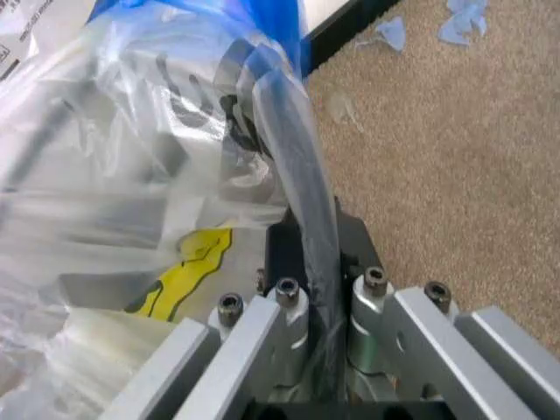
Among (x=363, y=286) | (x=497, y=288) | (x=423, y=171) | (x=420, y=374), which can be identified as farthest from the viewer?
(x=423, y=171)

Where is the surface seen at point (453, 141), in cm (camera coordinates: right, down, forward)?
(22.9, -6.9, 36.3)

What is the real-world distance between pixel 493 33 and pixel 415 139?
0.161 m

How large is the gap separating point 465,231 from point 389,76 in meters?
0.201

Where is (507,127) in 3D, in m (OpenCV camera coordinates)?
(0.286, -0.079, 0.346)

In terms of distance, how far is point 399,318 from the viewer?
7.8cm

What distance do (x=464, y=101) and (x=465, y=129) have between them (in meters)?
0.034

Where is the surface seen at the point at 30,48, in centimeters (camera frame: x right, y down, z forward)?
(-23.6, -11.7, 26.8)

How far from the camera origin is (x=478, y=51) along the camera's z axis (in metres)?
0.388

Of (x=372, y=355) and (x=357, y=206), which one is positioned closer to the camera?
(x=372, y=355)

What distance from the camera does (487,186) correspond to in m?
0.333

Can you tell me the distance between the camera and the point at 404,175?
37.2 centimetres

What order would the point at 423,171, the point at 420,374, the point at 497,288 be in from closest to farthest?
the point at 420,374 < the point at 497,288 < the point at 423,171

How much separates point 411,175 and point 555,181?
0.146 metres

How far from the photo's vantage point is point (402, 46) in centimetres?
42.9

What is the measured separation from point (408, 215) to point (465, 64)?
0.188m

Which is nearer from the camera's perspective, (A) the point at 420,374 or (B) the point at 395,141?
(A) the point at 420,374

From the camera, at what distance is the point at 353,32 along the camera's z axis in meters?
0.456

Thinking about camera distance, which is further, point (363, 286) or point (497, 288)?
point (497, 288)

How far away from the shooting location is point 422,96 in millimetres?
396

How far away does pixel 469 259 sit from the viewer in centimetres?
31.8

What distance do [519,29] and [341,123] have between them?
0.251 m

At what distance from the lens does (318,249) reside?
10.0 cm
